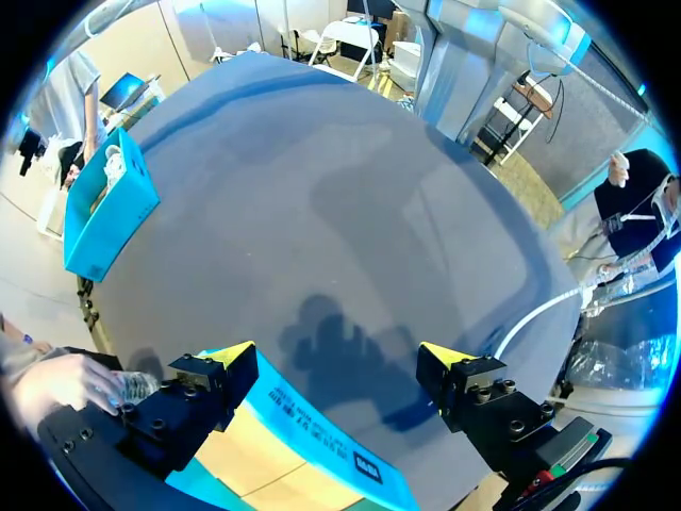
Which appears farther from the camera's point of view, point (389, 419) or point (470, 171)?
point (470, 171)

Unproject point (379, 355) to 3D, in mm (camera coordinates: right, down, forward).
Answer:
(65, 150, 331)

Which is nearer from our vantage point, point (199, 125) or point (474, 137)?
point (199, 125)

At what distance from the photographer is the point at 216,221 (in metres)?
0.391

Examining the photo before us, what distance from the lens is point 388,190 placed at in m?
0.416

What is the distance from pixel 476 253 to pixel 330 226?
289 millimetres

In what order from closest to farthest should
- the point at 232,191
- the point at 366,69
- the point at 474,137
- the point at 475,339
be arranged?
the point at 475,339, the point at 232,191, the point at 474,137, the point at 366,69

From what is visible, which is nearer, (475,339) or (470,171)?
(475,339)

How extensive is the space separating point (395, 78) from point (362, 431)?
2529 millimetres

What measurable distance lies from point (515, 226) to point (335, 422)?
1.819 ft

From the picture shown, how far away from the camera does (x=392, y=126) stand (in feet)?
1.549

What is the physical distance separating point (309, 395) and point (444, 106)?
37.92 inches

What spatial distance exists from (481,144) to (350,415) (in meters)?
2.050

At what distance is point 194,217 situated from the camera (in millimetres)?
394

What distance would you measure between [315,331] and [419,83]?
99.0cm

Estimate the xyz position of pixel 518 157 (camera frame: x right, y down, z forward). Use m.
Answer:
(1.781, -1.025, 1.509)

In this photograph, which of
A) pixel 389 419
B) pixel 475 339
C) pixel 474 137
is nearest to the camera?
pixel 389 419

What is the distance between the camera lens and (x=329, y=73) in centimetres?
55.1

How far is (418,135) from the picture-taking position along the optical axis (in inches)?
18.37

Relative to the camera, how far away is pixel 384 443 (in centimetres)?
28.4

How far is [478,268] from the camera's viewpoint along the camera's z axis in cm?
37.5

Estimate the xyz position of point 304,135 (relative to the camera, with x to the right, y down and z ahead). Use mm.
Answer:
(-77, -286, 456)

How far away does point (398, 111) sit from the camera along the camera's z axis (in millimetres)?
493
